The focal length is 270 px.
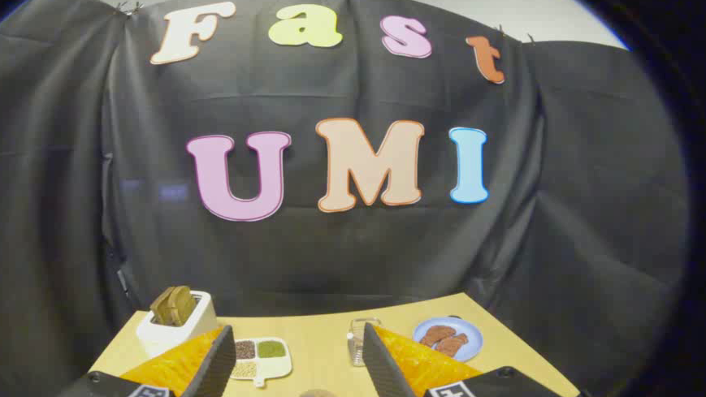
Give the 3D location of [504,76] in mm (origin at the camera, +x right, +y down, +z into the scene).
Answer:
(696, -631, 917)

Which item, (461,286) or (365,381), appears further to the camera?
(461,286)

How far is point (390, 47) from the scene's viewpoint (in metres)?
0.77

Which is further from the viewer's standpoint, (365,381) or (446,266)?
(446,266)

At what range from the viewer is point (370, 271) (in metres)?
0.84

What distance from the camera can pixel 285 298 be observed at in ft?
2.60

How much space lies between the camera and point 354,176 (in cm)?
79.6

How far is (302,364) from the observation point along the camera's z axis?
0.47m

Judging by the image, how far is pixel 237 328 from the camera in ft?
1.86

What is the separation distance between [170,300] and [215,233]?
0.34m

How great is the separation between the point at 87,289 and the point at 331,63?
1.16 meters

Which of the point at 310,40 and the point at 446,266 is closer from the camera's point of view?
the point at 310,40

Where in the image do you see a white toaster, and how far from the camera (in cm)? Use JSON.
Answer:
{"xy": [177, 325], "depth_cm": 37.9}

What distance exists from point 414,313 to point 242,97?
89.1 centimetres

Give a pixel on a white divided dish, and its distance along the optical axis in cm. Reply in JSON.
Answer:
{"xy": [262, 358], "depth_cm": 45.7}

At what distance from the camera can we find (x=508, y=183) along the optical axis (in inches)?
36.93

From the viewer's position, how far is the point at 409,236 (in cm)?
86.5

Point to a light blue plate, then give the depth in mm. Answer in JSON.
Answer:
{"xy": [470, 336], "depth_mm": 570}

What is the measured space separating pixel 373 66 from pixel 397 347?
0.88 meters

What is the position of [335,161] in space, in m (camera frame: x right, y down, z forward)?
(-0.050, -0.124, 0.778)
